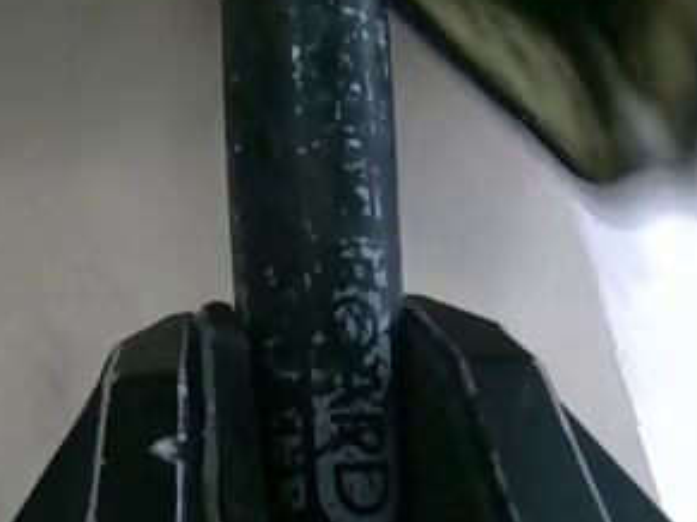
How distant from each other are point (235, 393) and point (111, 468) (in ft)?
0.051

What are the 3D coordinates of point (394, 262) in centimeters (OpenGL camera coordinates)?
(0.4, 0.0, -9.0)

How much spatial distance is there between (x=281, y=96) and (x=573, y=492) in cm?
4.4

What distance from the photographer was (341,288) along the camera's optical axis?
0.086 metres

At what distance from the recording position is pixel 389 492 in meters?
0.082

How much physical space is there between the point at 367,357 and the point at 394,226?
0.014 metres

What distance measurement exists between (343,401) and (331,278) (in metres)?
0.011

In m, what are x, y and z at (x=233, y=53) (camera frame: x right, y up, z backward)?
(-0.012, 0.021, -0.094)

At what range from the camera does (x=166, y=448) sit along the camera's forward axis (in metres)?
0.067

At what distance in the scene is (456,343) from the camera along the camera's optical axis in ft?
0.268

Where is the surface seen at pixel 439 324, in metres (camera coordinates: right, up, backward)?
(0.008, -0.006, -0.085)

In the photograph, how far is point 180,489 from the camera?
64mm

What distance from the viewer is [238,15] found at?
9.4cm

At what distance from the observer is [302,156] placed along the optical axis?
0.088 meters

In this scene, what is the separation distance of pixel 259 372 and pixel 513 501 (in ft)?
0.090

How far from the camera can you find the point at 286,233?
8.7 centimetres

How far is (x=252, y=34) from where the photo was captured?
92mm

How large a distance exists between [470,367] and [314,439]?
1.5 centimetres
